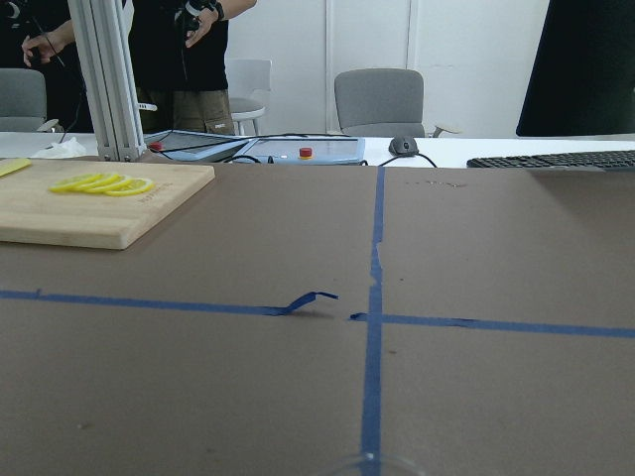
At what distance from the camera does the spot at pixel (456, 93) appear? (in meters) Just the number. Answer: 2.433
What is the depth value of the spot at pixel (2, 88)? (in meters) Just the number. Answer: 2.433
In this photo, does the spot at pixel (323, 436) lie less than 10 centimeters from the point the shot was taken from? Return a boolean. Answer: False
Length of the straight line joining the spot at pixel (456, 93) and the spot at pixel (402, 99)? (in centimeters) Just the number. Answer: 46.9
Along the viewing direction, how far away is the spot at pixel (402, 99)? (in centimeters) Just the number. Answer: 213.7
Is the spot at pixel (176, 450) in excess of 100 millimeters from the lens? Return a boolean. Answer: True
